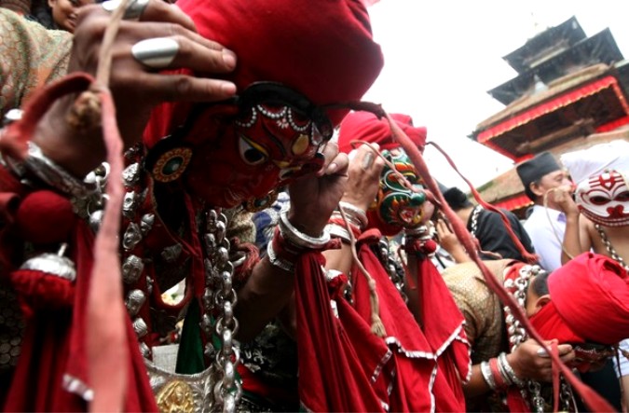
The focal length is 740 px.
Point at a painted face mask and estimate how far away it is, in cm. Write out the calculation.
Location: (252, 145)
Endpoints: (157, 179), (323, 114)
Apparent size = √((323 − 157)² + (179 − 114)²) = 178 px
Real size ≈ 22.6 cm
Depth = focal length × real size ÷ apparent size = 740 × 22.6 ÷ 178 = 94.0 cm
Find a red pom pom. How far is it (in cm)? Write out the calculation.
Location: (42, 290)
Endpoints: (11, 282), (74, 298)
Apparent size = √((74 − 11)² + (298 − 282)²) = 65 px
Real size ≈ 6.6 cm
Depth = focal length × real size ÷ apparent size = 740 × 6.6 ÷ 65 = 75.1 cm
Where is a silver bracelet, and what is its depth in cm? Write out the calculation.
Location: (50, 172)
Endpoints: (7, 157), (90, 193)
Apparent size = √((90 − 7)² + (193 − 157)²) = 90 px
Real size ≈ 9.4 cm
Depth = focal length × real size ÷ apparent size = 740 × 9.4 ÷ 90 = 77.3 cm
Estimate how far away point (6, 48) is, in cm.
90.1
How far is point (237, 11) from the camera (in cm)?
90.4
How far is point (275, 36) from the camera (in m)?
0.90
